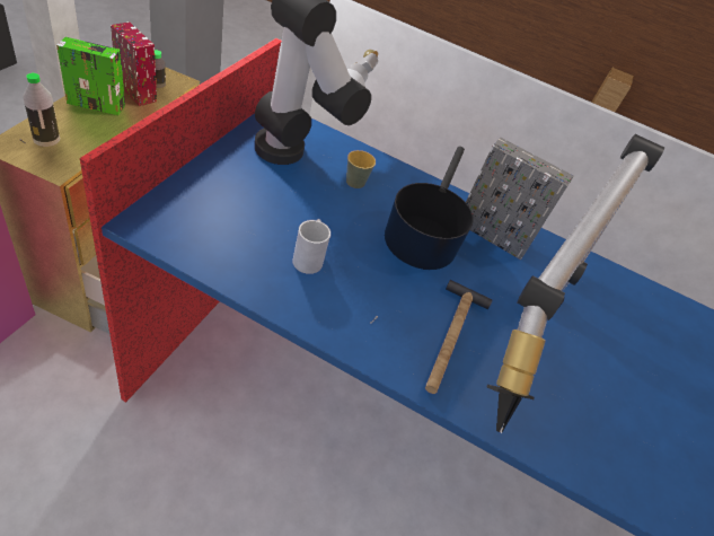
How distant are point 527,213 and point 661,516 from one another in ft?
2.295

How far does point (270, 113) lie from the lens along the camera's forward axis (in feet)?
4.783

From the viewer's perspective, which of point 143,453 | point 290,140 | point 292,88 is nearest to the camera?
point 292,88

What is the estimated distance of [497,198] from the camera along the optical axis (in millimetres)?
1420

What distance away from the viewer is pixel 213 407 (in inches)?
74.52

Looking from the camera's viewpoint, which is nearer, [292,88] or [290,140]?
[292,88]

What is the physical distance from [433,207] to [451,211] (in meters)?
0.052

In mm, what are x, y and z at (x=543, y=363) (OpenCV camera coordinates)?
(419, 215, 1274)

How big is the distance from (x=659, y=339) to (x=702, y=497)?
0.393 meters

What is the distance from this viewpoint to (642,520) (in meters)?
1.076

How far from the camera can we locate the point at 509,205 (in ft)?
4.642

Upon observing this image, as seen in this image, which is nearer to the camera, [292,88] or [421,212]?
[292,88]

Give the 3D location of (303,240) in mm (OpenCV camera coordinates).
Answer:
(-117, -60, 1228)

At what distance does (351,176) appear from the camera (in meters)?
1.510

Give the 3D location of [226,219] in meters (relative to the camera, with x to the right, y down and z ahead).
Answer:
(-0.319, -0.119, 1.356)

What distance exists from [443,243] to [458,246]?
2.58 inches

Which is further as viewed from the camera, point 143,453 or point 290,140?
point 143,453

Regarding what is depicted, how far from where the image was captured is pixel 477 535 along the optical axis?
5.936 ft

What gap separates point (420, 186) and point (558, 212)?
738mm

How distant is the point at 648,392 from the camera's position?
128.6cm

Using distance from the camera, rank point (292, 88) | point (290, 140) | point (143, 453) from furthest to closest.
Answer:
point (143, 453)
point (290, 140)
point (292, 88)

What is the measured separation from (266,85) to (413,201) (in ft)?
1.941

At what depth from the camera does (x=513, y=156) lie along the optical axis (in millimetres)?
1334
